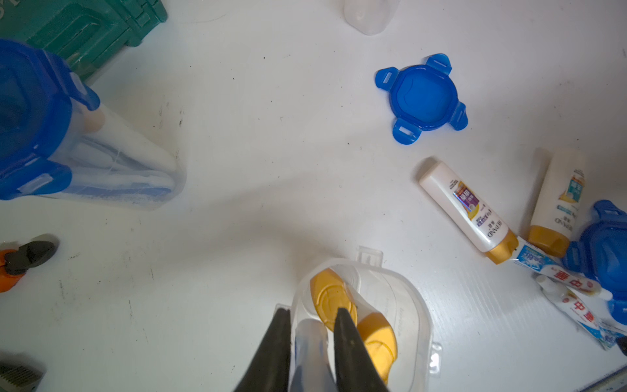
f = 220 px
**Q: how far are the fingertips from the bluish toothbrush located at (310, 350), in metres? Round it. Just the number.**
0.02

